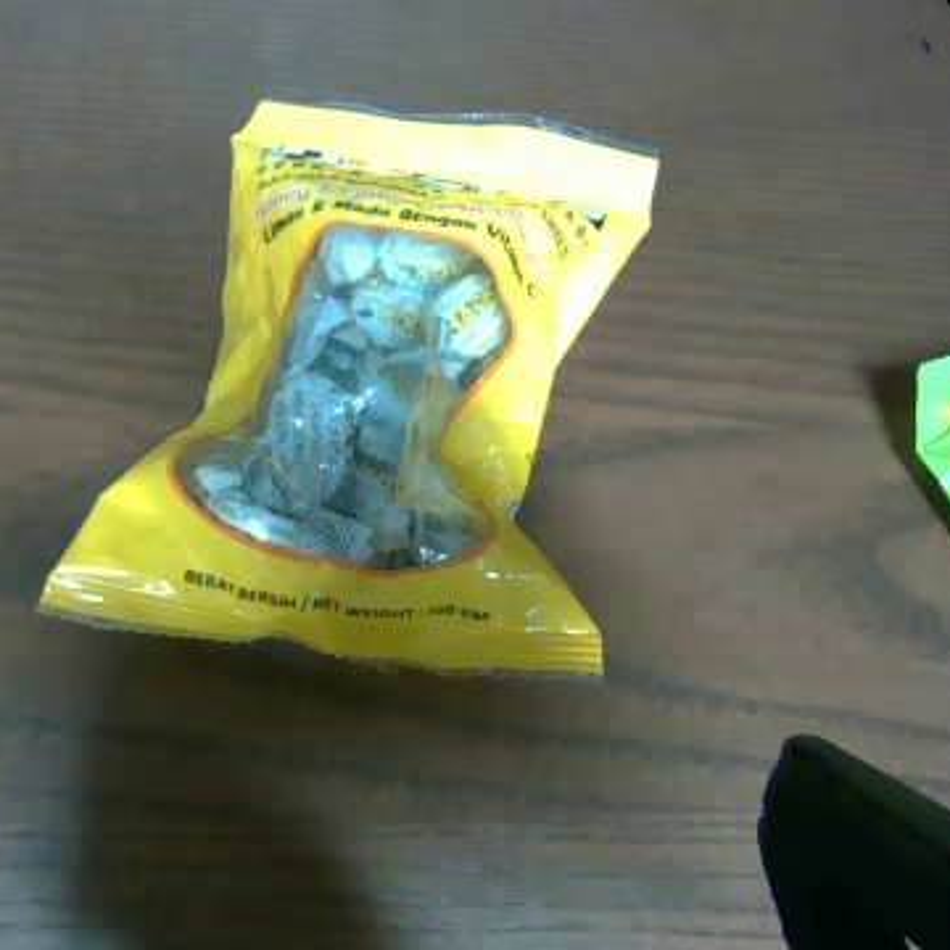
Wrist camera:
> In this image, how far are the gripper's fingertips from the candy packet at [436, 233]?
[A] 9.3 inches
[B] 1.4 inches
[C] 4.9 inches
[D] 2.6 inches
[C] 4.9 inches
